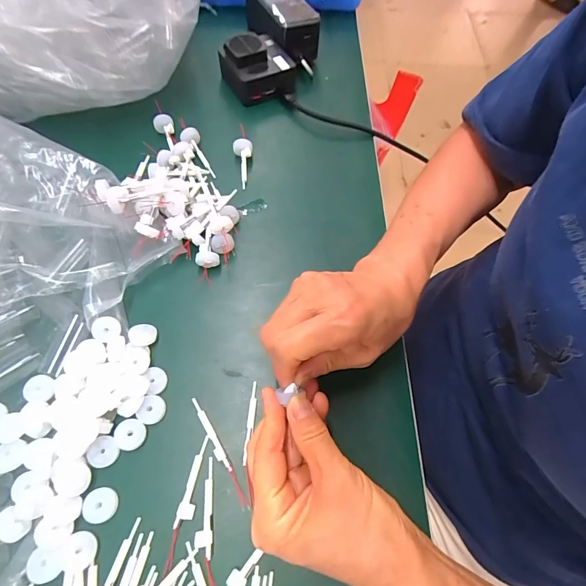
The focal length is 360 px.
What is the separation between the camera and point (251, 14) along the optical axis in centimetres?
53.5

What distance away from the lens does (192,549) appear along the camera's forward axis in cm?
22.9

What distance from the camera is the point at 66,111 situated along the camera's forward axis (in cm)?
41.1

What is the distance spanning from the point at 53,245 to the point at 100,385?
0.518 feet

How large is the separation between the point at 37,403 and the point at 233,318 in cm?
15.7

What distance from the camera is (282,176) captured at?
392 mm

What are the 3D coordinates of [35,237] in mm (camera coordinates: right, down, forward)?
(-239, -51, 328)

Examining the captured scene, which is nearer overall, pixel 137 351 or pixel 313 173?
pixel 137 351

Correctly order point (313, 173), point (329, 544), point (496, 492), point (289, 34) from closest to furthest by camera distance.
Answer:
point (329, 544), point (496, 492), point (313, 173), point (289, 34)

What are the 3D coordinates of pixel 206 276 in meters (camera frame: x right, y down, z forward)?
(-0.080, -0.016, 0.327)

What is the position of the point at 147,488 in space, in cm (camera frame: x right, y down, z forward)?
(-10.1, 13.5, 24.5)

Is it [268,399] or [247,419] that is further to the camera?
[247,419]

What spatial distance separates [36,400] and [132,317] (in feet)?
0.292

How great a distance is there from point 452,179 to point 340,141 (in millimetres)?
152

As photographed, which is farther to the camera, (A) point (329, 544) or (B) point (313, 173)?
(B) point (313, 173)

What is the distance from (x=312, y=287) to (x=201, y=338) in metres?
0.122

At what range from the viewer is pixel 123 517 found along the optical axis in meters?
0.237

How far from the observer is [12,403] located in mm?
267

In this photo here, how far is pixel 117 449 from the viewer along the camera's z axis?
25.1cm

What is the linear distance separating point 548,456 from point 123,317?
12.51 inches

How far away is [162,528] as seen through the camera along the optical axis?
0.771ft

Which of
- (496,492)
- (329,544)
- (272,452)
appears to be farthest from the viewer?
(496,492)

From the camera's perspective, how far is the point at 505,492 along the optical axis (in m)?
0.308
